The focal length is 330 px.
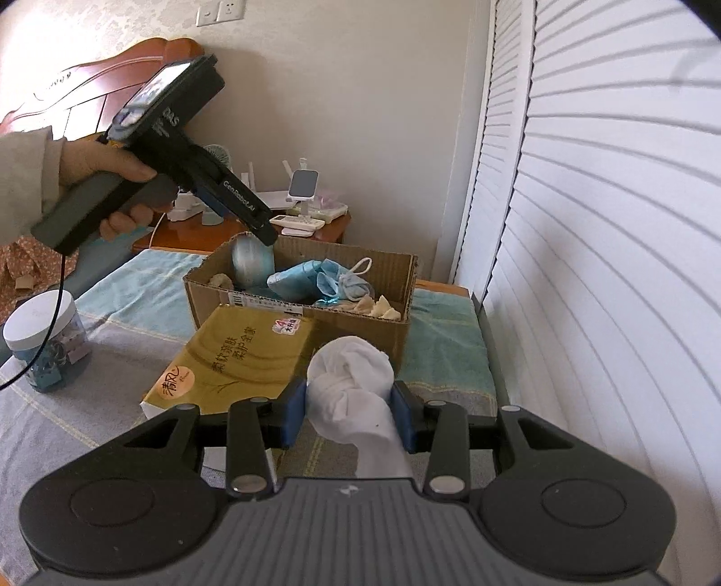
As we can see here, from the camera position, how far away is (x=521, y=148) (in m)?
0.344

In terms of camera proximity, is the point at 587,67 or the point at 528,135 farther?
the point at 528,135

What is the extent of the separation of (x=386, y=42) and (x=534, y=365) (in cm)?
90.0

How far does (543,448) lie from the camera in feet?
0.229

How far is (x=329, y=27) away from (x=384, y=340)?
92.4 cm

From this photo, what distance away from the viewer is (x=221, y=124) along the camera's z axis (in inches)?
34.99

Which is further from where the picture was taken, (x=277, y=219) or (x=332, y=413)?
(x=277, y=219)

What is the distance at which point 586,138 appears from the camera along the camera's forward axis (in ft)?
0.618

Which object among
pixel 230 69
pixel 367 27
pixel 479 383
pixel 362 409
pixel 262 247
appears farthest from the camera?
pixel 230 69

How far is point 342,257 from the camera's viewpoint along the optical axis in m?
0.397

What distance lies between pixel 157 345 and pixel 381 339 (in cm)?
23.9

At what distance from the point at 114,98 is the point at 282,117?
624 mm

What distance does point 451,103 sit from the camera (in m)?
0.764

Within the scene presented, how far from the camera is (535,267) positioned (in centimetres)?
29.0

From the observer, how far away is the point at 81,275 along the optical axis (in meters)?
0.602

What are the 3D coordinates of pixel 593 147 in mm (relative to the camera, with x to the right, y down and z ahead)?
(182, -120, 179)

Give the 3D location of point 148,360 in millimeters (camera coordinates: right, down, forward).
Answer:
(-208, 53, 301)

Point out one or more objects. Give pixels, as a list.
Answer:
- beige sleeve (23, 180)
